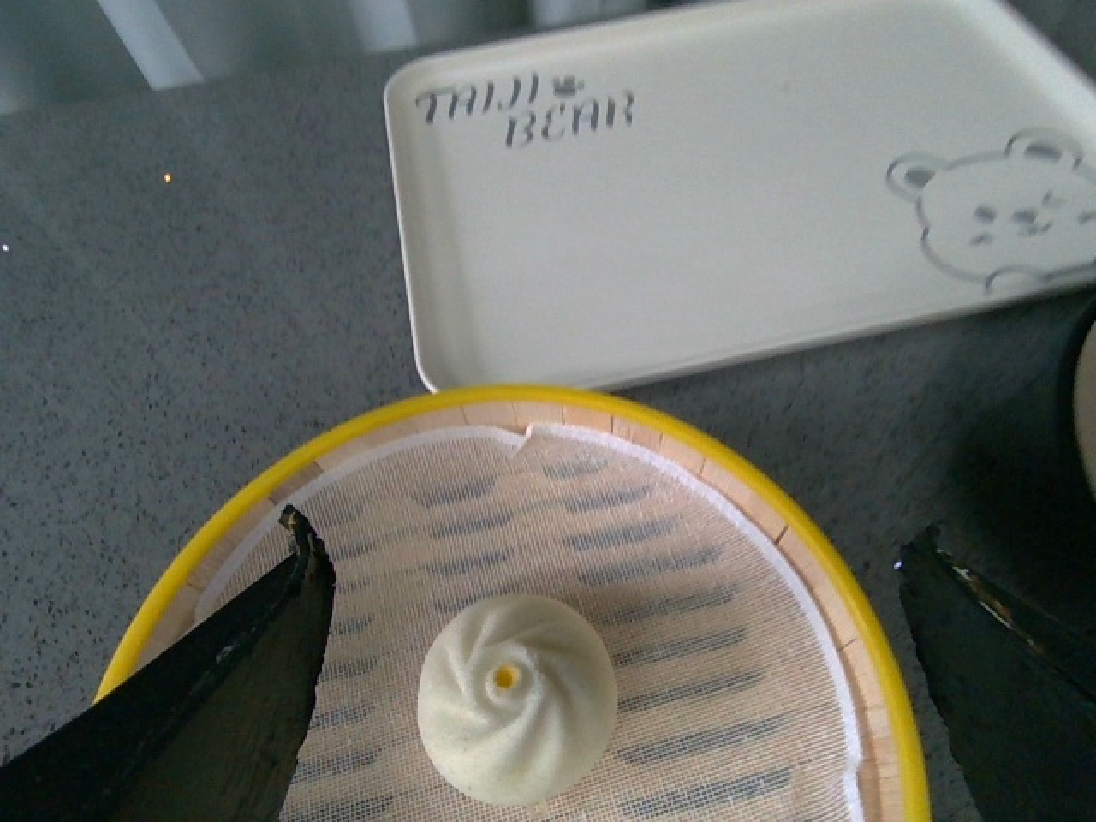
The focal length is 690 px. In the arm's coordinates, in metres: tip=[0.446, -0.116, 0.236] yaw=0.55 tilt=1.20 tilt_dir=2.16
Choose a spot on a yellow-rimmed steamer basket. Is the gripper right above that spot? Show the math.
Yellow-rimmed steamer basket: pixel (762, 709)
Where the gripper would land: (610, 746)
Offset right in the picture ≈ 0.046 m
Offset up in the picture ≈ 0.013 m
Picture right, in the arm's axes = (cos(yaw), sin(yaw)) = (cos(0.55), sin(0.55)) = (0.853, 0.523)
Picture up, in the arm's axes = (-sin(yaw), cos(yaw)) = (-0.523, 0.853)
Move = offset right * picture right + offset up * picture up = 0.046 * (0.853, 0.523) + 0.013 * (-0.523, 0.853) = (0.032, 0.035) m
Target = tip + move = (0.446, -0.116) + (0.032, 0.035) = (0.478, -0.081) m
Length of the move = sqrt(0.032^2 + 0.035^2) = 0.047 m
Lined up (within 0.02 m)? 0.047 >= 0.02, so no
